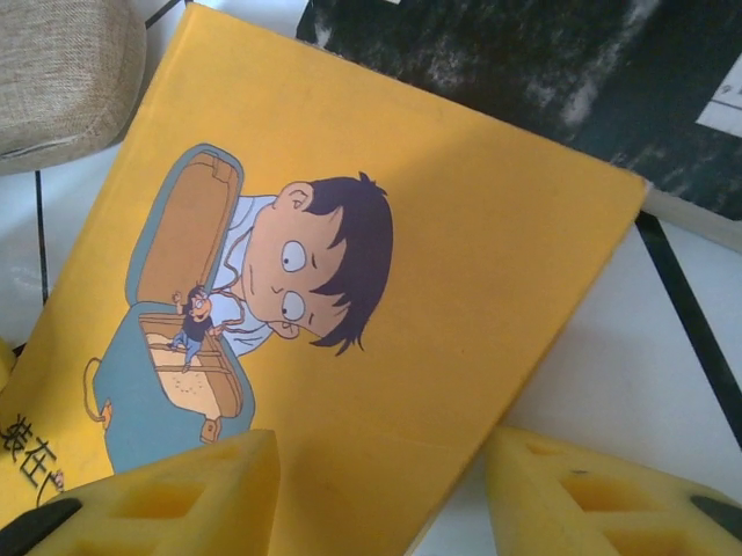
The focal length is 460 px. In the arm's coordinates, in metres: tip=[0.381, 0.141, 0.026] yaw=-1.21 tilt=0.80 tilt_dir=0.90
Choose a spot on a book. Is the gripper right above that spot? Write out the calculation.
Book: pixel (429, 232)
Going straight down, the gripper lands at: (380, 451)
Offset right in the image ~ 0.013 m
Offset up in the image ~ 0.043 m
Image right, in the arm's axes = (cos(yaw), sin(yaw)) = (cos(-1.21), sin(-1.21)) = (0.353, -0.936)
Image up, in the arm's axes = (-sin(yaw), cos(yaw)) = (0.936, 0.353)
Move = offset right * image right + offset up * image up = 0.013 * (0.353, -0.936) + 0.043 * (0.936, 0.353) = (0.045, 0.003) m
Goal = tip + move = (0.381, 0.141) + (0.045, 0.003) = (0.426, 0.144) m
Distance to move = sqrt(0.045**2 + 0.003**2) = 0.045 m
Lined up (within 0.02 m)? 0.045 >= 0.02, so no
